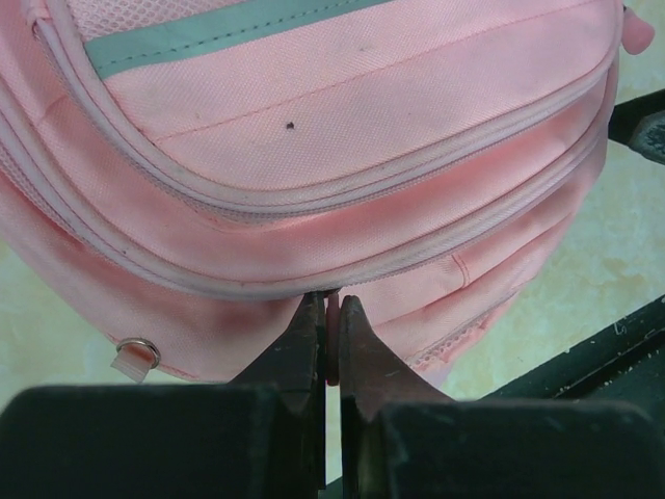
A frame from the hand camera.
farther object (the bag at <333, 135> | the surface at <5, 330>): The surface at <5, 330>
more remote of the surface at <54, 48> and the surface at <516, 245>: The surface at <516, 245>
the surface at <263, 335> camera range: 15.1 centimeters
